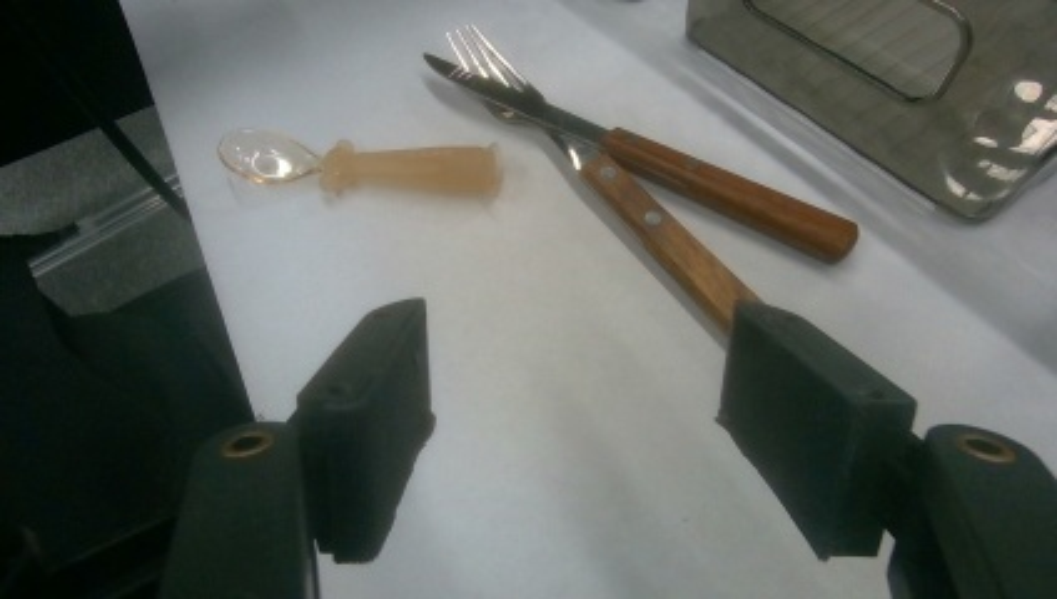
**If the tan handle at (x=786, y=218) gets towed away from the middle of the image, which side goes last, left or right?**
Left.

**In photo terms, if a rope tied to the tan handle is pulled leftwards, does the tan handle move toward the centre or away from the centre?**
Toward the centre.

